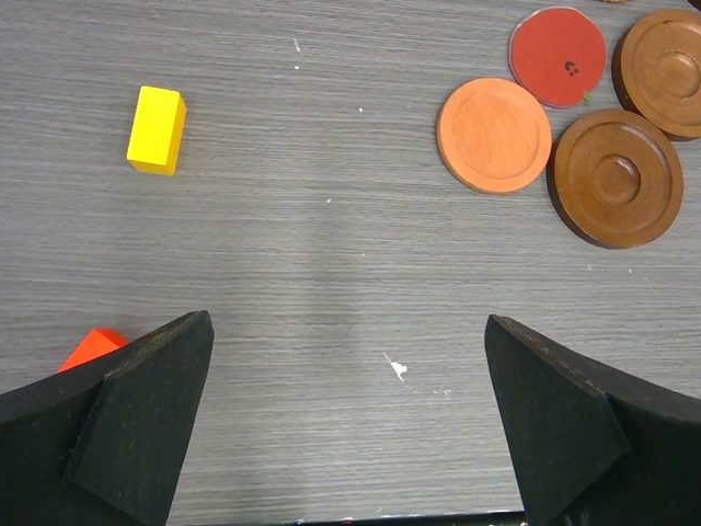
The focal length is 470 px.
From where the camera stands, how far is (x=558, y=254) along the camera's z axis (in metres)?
0.35

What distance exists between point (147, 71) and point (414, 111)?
19.3 centimetres

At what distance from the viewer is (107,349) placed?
0.28 m

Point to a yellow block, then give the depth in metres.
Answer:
(157, 130), 0.302 metres

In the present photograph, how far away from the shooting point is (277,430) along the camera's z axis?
315 millimetres

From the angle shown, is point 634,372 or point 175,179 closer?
point 175,179

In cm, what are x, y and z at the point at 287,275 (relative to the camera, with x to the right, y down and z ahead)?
(-4.3, 0.9, 32.8)

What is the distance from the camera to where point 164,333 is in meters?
0.12

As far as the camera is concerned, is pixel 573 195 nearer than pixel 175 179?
No

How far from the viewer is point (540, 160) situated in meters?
0.35

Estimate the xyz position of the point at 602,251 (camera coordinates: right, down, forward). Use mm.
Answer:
(195, -9, 360)

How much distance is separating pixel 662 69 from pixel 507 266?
0.702ft

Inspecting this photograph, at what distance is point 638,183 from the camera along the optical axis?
0.36m

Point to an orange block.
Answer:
[91, 349]

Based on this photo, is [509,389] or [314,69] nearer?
[509,389]

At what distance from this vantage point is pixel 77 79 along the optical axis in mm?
325

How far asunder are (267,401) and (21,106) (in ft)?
0.85

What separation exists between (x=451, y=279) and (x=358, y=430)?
0.12 m

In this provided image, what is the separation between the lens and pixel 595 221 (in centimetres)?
35.2
